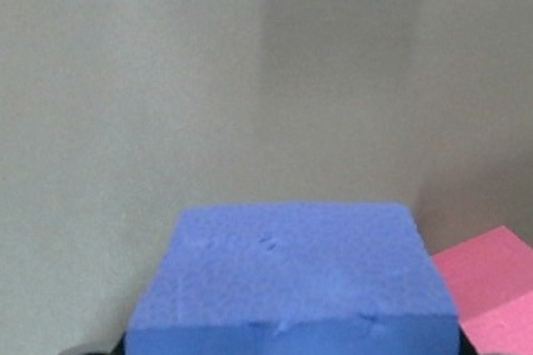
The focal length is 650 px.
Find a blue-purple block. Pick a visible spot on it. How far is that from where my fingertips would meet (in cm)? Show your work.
Where the fingertips would meet: at (300, 334), depth ≈ 16.4 cm
Blue-purple block: at (293, 332), depth ≈ 10.9 cm
Ahead = object depth - fingertip depth = 10.9 - 16.4 = -5.5 cm
Right of the fingertips ≈ 0.2 cm
Down from the fingertips ≈ -2.1 cm
Distance = √(ahead² + right² + down²) = √((-5.5)² + 0.2² + (-2.1)²) = 5.9 cm
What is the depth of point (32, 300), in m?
0.275
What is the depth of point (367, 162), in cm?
28.9
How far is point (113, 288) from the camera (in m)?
0.280
